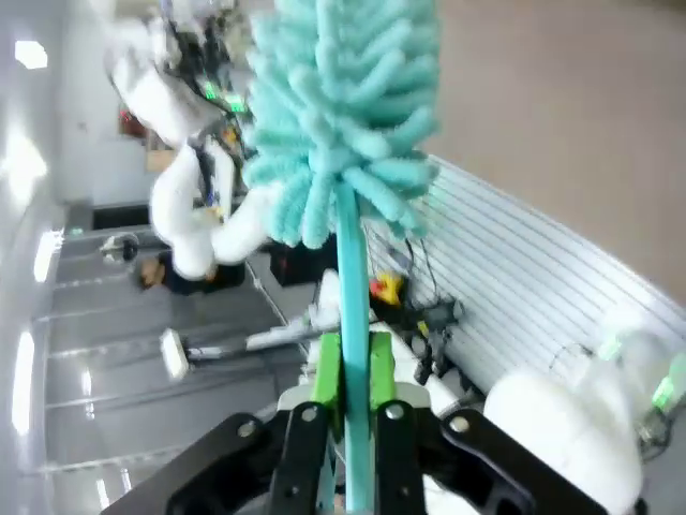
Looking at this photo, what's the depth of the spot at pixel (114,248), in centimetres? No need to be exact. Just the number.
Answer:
215
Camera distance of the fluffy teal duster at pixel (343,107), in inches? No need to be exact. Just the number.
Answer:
5
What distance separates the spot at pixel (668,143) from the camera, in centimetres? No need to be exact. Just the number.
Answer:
39
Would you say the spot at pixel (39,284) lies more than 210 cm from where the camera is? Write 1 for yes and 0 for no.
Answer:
1
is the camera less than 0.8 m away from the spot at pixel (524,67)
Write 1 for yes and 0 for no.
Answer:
1
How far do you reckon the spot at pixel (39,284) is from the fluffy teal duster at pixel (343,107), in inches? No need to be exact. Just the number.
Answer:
201
